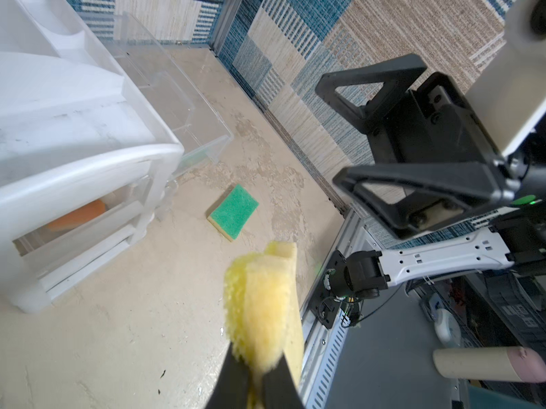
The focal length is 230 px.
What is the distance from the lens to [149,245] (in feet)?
1.25

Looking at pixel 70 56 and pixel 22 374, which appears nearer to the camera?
pixel 70 56

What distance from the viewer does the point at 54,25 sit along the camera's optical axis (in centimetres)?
21.0

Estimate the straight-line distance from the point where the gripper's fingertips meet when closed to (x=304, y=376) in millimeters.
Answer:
437

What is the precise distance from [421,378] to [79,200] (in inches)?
32.44

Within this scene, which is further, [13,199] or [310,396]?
[310,396]

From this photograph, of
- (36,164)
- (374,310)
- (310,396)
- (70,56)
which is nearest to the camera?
(36,164)

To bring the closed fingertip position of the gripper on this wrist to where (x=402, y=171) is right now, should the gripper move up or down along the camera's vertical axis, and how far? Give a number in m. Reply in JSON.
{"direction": "up", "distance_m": 0.066}

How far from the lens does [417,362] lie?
25.65 inches

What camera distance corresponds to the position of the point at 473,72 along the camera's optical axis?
1.713ft

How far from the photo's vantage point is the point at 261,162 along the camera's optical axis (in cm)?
64.3

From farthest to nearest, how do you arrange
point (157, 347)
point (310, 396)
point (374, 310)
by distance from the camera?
point (374, 310)
point (310, 396)
point (157, 347)

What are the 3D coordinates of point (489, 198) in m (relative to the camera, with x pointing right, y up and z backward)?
(0.116, 0.003, -0.131)

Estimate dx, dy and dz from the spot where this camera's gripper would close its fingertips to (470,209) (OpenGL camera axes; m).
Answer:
(0.120, 0.046, -0.044)

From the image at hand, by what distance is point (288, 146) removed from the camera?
0.80 m

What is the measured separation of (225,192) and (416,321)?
0.68 meters

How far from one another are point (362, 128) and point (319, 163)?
23.68 inches

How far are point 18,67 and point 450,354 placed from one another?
0.97 metres

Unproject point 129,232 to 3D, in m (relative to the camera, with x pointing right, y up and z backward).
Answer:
(-0.198, -0.036, -0.303)

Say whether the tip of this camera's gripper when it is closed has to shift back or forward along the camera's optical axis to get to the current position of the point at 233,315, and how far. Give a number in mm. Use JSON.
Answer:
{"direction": "back", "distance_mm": 21}

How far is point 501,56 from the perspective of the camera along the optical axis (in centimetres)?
15.6

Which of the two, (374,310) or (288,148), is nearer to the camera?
(374,310)

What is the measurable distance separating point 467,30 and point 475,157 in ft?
1.80

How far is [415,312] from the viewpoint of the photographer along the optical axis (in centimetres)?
75.0

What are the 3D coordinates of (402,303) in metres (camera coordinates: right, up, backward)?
(0.389, -0.281, -0.728)

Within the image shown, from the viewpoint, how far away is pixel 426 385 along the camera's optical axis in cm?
63.0

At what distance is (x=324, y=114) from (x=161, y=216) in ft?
1.83
